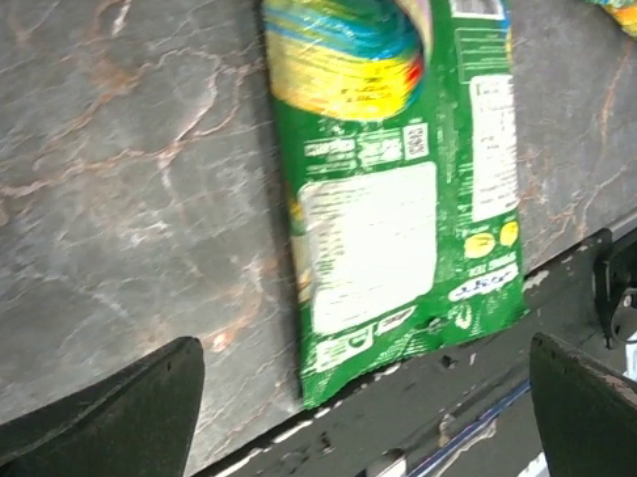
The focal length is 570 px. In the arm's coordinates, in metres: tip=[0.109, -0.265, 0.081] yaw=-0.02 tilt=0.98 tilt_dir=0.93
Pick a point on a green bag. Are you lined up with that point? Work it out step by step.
Green bag: pixel (387, 36)
Spot straight below the gripper: (232, 310)
Gap right in the image ≈ 0.046 m
Gap up in the image ≈ 0.095 m
Image right, in the arm's axes = (cos(yaw), sin(yaw)) = (cos(-0.02), sin(-0.02)) = (1.000, -0.020)
Image up, in the arm's axes = (-sin(yaw), cos(yaw)) = (0.020, 1.000)
Move = gap right × image right + gap up × image up = 0.046 × (1.000, -0.020) + 0.095 × (0.020, 1.000) = (0.048, 0.094) m
New position = tip + move = (0.109, -0.265) + (0.048, 0.094) = (0.157, -0.171) m
Distance to move = √(0.048² + 0.094²) = 0.106 m
Lined up (within 0.02 m)? 0.106 ≥ 0.02, so no
